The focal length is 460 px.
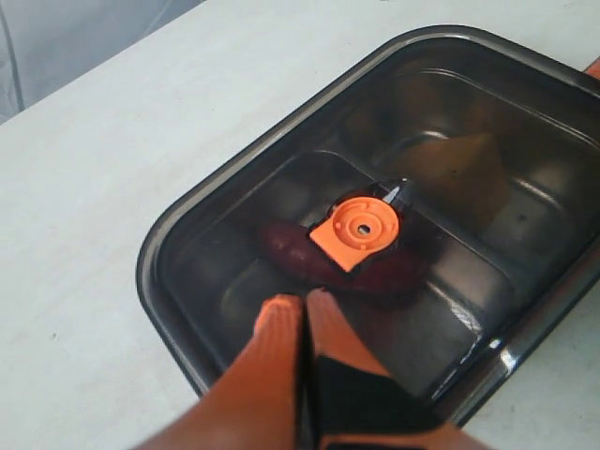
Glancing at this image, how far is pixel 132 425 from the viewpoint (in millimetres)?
239

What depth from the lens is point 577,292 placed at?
17.9 centimetres

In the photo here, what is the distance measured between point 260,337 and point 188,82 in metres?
0.331

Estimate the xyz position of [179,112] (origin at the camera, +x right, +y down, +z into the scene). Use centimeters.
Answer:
(-9.5, -7.2, 36.6)

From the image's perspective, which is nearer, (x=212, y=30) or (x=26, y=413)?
(x=26, y=413)

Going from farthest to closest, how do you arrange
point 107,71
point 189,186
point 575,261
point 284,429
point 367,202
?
point 107,71 → point 189,186 → point 367,202 → point 575,261 → point 284,429

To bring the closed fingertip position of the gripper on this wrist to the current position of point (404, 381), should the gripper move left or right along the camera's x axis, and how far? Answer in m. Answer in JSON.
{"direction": "right", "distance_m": 0.050}

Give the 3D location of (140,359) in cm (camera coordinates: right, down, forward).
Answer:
(-8.8, 8.7, 25.8)

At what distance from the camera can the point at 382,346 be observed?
0.771 feet

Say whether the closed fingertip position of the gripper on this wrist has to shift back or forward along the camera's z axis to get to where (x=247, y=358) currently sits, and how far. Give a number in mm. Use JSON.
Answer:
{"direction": "back", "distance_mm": 36}

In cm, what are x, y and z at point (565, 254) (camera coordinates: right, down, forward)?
(14.2, 2.7, 24.8)

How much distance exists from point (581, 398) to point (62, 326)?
279 mm

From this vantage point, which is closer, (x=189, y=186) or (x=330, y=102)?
(x=330, y=102)

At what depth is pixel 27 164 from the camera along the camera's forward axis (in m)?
0.362

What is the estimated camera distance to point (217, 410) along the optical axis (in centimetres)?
6.8

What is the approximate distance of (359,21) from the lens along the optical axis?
0.392m

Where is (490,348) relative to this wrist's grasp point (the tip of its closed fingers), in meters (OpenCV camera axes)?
(0.070, 0.022, 0.053)

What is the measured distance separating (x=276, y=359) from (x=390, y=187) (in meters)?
0.159

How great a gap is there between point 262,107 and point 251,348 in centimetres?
28.5

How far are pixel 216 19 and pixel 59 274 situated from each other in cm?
26.4

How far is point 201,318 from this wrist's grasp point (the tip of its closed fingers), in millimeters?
100

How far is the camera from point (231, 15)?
1.405 feet

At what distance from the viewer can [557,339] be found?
230 millimetres

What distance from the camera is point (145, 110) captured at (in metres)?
0.375

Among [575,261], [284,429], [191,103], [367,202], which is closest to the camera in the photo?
[284,429]

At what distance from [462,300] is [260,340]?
0.181 metres
